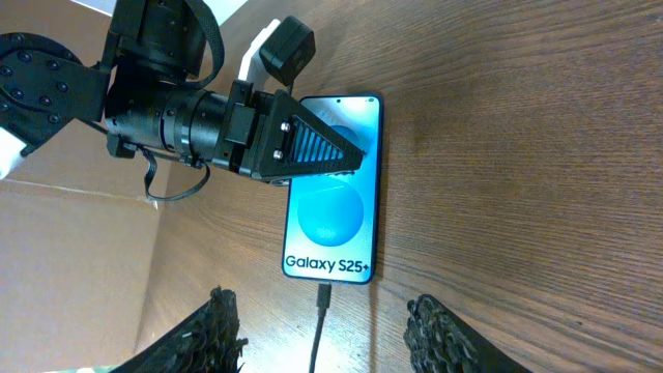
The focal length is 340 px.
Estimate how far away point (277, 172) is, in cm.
24.1
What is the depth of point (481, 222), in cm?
20.9
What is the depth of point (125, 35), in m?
0.235
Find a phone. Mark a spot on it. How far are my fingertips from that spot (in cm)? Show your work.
Where the fingertips would meet: at (327, 308), depth ≈ 9.5 cm
Phone: at (329, 241), depth ≈ 27.3 cm
Ahead = object depth - fingertip depth = 27.3 - 9.5 = 17.8 cm
Right of the fingertips ≈ 0.1 cm
Down from the fingertips ≈ 1.1 cm
Distance = √(ahead² + right² + down²) = √(17.8² + 0.1² + 1.1²) = 17.8 cm
